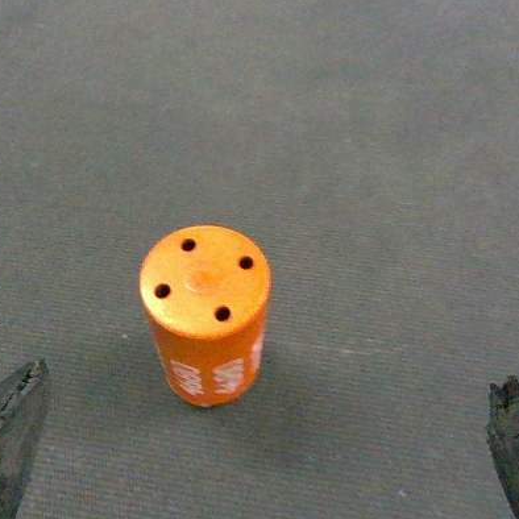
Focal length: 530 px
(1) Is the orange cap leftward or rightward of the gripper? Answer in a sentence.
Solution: Relative to the gripper, the orange cap is on the left.
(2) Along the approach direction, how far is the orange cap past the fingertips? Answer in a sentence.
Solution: Measured along the approach axis, the fingertips are short of the orange cap by 2.4 inches.
